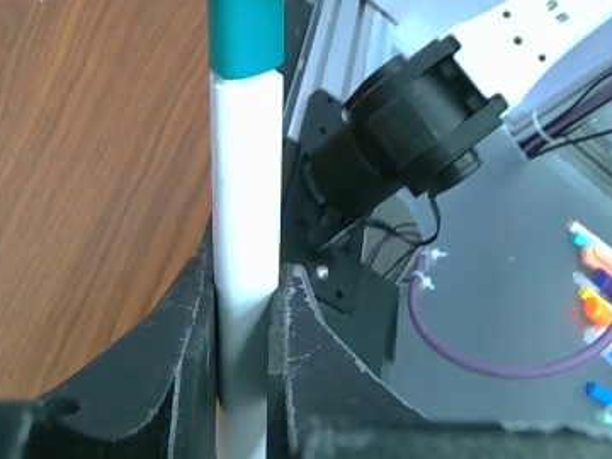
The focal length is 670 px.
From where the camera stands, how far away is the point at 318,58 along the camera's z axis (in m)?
0.601

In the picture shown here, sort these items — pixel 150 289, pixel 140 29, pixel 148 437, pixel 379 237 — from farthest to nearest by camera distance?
pixel 379 237
pixel 140 29
pixel 150 289
pixel 148 437

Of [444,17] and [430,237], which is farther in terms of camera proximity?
[444,17]

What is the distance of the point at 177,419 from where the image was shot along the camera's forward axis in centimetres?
8.2

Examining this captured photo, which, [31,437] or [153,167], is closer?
[31,437]

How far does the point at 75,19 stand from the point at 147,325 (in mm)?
395

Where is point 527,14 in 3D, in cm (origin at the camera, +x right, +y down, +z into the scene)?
(13.5, -13.1, 39.6)

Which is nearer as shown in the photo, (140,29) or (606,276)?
(140,29)

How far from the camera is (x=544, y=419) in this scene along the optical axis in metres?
0.550

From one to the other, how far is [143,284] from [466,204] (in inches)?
13.96

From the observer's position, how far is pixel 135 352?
3.65 inches

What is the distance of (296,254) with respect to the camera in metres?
0.456

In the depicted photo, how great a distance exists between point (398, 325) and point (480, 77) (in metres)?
0.191

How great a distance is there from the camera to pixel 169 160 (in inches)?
17.19

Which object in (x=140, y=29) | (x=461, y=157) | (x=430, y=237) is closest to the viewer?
(x=461, y=157)

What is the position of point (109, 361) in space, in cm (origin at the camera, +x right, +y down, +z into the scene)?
(-2.6, 1.7, 9.0)

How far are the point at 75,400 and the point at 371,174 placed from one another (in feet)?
1.280

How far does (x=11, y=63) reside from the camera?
0.389 metres

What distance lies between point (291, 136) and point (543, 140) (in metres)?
0.373

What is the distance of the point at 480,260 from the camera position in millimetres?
602

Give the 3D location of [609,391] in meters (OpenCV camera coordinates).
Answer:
(0.271, 0.144, 0.614)

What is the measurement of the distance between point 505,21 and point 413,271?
212 mm

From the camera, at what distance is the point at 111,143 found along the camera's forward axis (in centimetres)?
41.2
